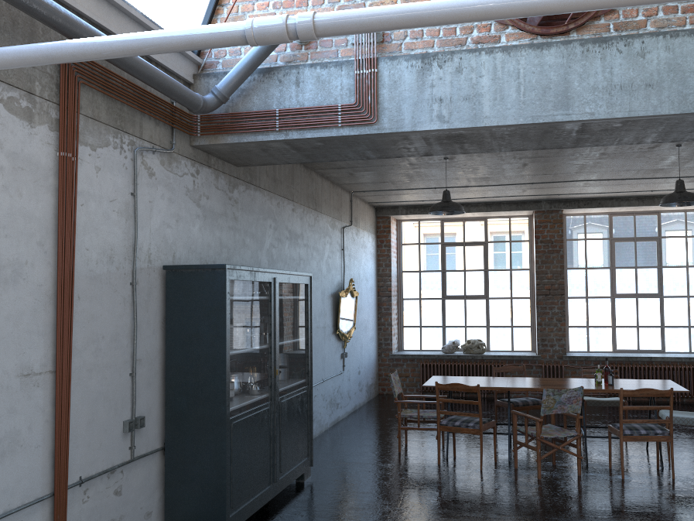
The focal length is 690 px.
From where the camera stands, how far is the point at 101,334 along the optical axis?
497 centimetres

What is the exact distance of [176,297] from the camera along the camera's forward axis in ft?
18.8

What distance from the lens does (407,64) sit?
231 inches

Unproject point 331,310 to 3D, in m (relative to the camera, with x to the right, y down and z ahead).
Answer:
(-0.24, 0.79, 10.89)

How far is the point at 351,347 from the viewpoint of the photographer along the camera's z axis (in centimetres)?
1211

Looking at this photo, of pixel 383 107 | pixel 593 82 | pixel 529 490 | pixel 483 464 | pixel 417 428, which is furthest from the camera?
pixel 417 428

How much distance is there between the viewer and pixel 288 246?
8943 mm

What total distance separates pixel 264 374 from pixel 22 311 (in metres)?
2.69

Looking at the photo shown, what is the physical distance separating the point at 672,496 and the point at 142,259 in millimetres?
5557

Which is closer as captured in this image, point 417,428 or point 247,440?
point 247,440

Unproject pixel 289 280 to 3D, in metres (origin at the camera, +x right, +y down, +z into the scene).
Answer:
(-0.60, 0.21, 7.19)

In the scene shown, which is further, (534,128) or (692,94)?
(534,128)

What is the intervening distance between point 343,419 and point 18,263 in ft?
25.6

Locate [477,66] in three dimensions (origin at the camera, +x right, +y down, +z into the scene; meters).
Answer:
(1.10, -1.63, 5.73)

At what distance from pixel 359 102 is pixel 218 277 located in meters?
1.93

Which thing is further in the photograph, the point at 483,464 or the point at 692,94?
the point at 483,464

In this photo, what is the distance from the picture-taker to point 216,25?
9.24ft

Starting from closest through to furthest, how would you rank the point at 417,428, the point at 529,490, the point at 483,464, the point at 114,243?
the point at 114,243 < the point at 529,490 < the point at 483,464 < the point at 417,428

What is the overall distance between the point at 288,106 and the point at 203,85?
864 mm

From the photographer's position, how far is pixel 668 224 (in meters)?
13.7

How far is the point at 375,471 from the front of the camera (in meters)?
7.91

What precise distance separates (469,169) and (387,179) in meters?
1.41

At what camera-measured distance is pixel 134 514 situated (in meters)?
5.33
